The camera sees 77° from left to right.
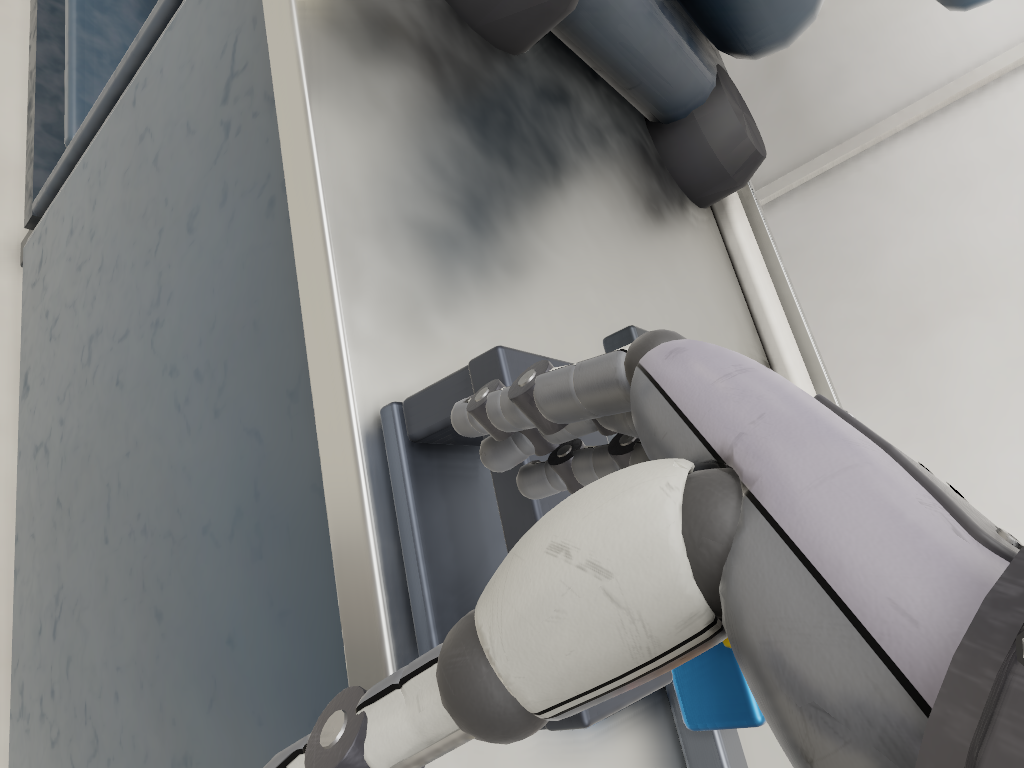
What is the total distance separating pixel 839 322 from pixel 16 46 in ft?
5.93

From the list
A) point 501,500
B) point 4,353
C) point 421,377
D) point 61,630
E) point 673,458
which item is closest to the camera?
point 673,458

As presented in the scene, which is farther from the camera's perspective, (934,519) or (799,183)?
(799,183)

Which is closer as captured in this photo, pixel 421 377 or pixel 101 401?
pixel 421 377

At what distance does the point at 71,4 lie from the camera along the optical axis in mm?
990

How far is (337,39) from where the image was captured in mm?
392

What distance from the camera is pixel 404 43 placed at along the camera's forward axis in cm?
45.2

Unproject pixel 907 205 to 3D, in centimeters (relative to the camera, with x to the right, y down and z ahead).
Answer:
(91.2, -41.2, 148.6)

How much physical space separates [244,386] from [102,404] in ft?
0.95

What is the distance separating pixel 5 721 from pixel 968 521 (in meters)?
1.13

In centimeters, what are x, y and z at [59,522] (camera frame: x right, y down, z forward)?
(-50.3, 15.4, 71.6)

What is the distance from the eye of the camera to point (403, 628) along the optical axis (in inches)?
10.61

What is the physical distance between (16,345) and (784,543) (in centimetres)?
124.3

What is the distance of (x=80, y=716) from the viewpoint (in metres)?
0.62

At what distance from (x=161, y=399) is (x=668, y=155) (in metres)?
0.66

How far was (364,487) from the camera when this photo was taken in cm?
28.2

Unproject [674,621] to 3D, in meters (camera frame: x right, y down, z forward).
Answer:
(0.019, 0.028, 0.076)

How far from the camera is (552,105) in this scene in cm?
62.3

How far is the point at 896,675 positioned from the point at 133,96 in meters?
0.88

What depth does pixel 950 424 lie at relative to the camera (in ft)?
4.55

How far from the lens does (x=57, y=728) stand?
0.65m

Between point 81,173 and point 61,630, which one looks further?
point 81,173

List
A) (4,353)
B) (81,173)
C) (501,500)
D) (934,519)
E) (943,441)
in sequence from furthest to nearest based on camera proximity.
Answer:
(943,441) → (4,353) → (81,173) → (501,500) → (934,519)
